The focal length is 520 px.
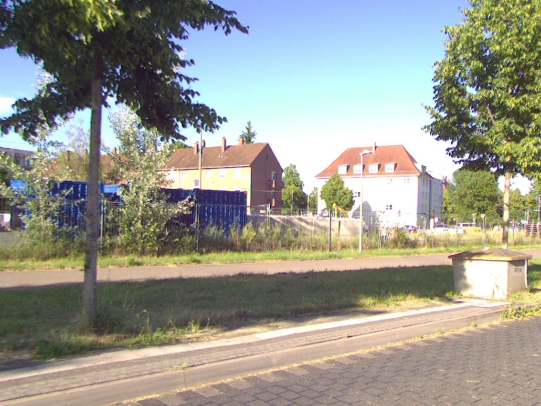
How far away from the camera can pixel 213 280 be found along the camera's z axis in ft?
37.7

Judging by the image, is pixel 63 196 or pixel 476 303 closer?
pixel 476 303

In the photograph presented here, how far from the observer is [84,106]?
723cm

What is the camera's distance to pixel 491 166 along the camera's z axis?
12586 millimetres

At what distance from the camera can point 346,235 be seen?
24.0 meters

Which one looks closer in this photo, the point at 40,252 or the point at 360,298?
the point at 360,298

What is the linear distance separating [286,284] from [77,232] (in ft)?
31.9

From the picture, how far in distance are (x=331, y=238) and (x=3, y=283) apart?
14.9 m

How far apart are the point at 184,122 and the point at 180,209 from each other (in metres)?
12.8

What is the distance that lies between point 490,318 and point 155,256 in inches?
477

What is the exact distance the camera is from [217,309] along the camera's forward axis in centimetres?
767

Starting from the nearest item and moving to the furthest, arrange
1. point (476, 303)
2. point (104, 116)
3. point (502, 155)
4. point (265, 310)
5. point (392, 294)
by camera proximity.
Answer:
point (104, 116) < point (265, 310) < point (476, 303) < point (392, 294) < point (502, 155)

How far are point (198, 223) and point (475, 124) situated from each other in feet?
33.8

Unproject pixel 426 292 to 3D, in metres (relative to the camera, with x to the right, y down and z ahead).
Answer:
(2.96, 1.64, 9.72)

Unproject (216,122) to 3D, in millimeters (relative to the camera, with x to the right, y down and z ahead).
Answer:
(-594, -858, 5842)

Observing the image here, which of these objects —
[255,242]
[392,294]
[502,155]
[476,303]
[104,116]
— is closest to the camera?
[104,116]

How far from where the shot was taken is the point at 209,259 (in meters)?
17.6

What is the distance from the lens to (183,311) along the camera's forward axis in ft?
22.2

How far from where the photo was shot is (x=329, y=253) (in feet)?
69.2

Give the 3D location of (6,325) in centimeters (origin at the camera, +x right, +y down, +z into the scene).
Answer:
(-307, 137, 607)

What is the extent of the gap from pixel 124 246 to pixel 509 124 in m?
12.1

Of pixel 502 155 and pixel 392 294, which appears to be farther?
pixel 502 155

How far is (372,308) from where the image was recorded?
8.02m
